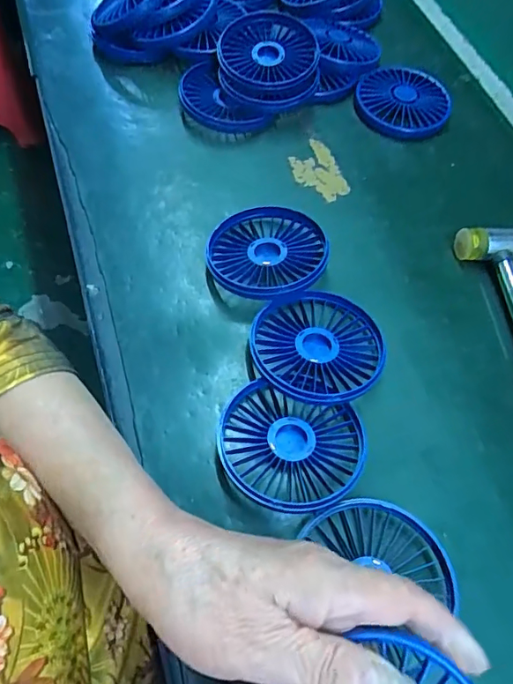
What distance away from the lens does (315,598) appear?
0.612ft

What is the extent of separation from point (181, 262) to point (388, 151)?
0.22 meters

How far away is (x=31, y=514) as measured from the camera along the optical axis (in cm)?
22.0

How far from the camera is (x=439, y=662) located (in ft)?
0.62

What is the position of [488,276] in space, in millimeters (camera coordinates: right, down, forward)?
(178, -50, 375)

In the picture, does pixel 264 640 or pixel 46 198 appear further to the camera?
pixel 46 198

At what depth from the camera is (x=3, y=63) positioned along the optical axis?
1.11 metres

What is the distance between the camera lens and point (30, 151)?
127.1 centimetres

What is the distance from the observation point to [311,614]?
0.606 ft

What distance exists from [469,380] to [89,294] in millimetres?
272

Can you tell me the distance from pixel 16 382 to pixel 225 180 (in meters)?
0.24

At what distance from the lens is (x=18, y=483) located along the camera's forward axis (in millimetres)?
221

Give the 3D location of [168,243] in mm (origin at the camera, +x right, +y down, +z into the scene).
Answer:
(-67, -75, 374)

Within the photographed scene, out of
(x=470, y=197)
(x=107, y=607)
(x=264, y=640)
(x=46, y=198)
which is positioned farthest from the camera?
(x=46, y=198)

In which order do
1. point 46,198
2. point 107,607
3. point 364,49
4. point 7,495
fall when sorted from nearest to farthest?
point 7,495 → point 107,607 → point 364,49 → point 46,198

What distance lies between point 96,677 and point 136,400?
0.15m

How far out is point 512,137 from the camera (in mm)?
464

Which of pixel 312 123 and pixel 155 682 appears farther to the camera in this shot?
pixel 312 123

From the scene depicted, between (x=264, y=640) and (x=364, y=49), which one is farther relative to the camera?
(x=364, y=49)

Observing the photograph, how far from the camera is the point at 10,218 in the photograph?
126.3 cm

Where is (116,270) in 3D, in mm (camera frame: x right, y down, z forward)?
(-103, -53, 362)

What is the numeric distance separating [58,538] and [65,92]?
379 millimetres

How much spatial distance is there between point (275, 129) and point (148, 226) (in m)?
0.16
